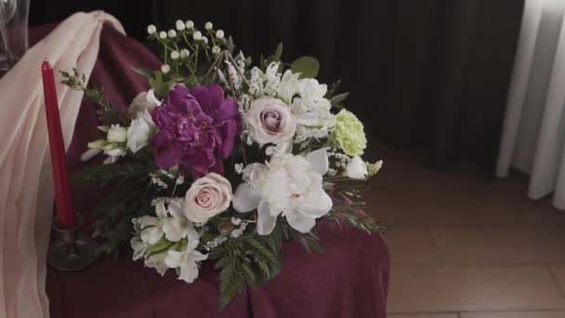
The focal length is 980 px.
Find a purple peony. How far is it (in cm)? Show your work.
Position in the image: (195, 129)
Endpoints: (164, 168), (219, 86)
Span in pixels = sqrt((219 - 164)^2 + (168 - 86)^2) = 99 px
Real span: about 11.9 cm
Depth = focal length * real span / span in pixels = 980 * 11.9 / 99 = 117.8 cm
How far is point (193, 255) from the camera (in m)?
1.211
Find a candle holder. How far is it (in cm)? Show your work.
Position in the image: (72, 248)
Endpoints: (72, 271), (77, 213)
Span in pixels = sqrt((77 - 72)^2 + (271 - 213)^2) = 58 px
Real span: about 7.6 cm
Depth = focal length * real span / span in pixels = 980 * 7.6 / 58 = 128.4 cm
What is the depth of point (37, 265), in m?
1.276
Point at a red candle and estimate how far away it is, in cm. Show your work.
Position in the image: (58, 149)
Endpoints: (46, 61), (67, 227)
Span in pixels = sqrt((67 - 46)^2 + (227 - 61)^2) = 167 px
Real span: about 20.3 cm
Depth = focal length * real span / span in pixels = 980 * 20.3 / 167 = 119.1 cm
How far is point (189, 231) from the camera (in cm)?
120.0
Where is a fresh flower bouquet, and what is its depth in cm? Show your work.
Position in the image: (226, 160)
Endpoints: (84, 160), (379, 163)
Span in pixels = sqrt((379 - 84)^2 + (163 - 160)^2) = 295 px
Real span: about 37.4 cm
Depth = focal length * real span / span in pixels = 980 * 37.4 / 295 = 124.2 cm
